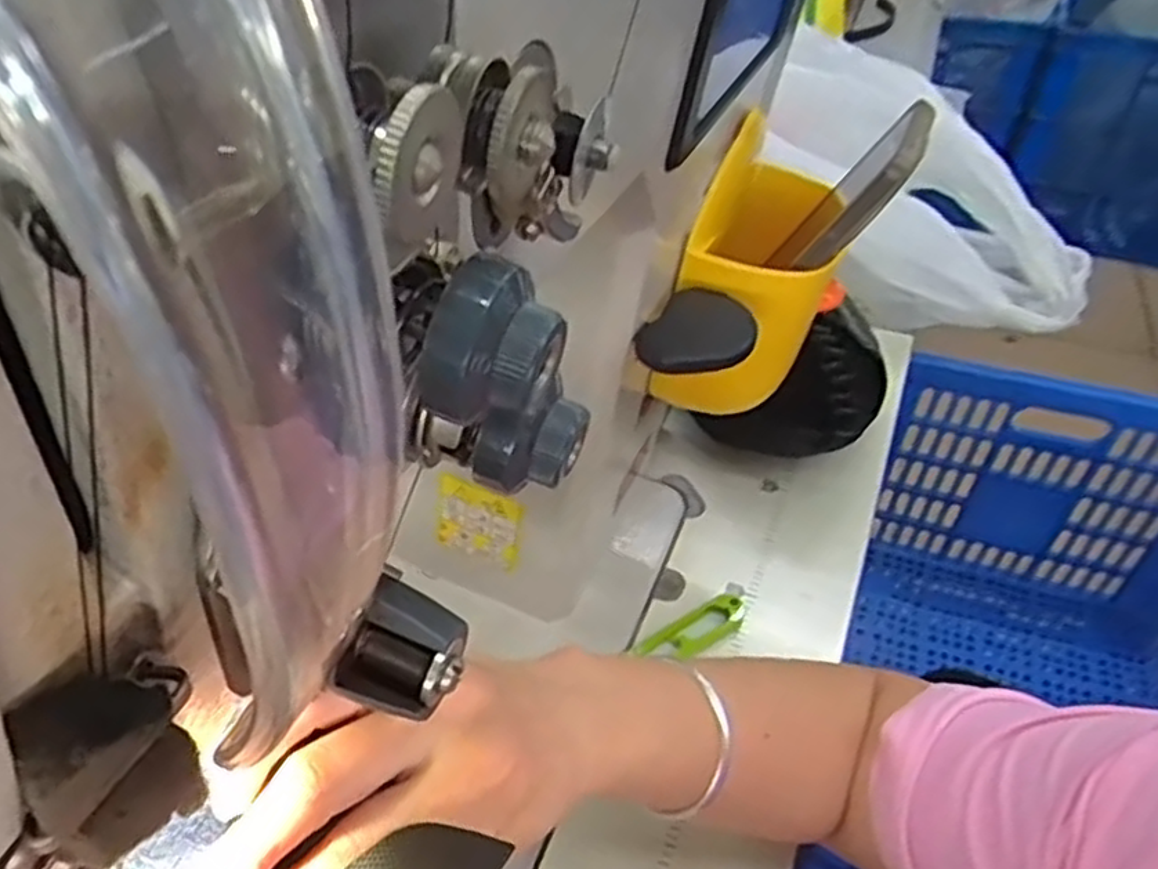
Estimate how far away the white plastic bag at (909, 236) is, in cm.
72.4
